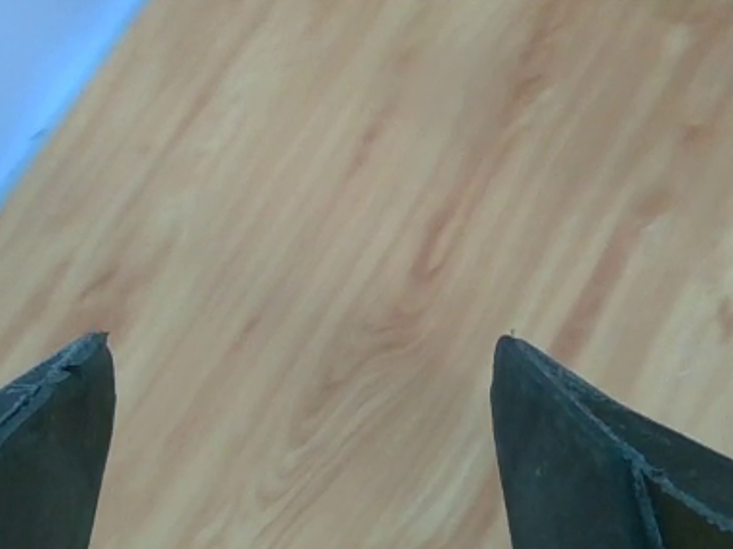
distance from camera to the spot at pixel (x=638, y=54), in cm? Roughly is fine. 50 centimetres
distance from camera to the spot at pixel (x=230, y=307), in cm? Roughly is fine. 52 centimetres
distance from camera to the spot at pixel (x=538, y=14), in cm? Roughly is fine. 54 centimetres
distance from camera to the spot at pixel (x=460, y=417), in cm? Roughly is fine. 44 centimetres
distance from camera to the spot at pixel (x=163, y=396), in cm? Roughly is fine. 51 centimetres
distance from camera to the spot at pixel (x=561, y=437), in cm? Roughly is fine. 11 centimetres
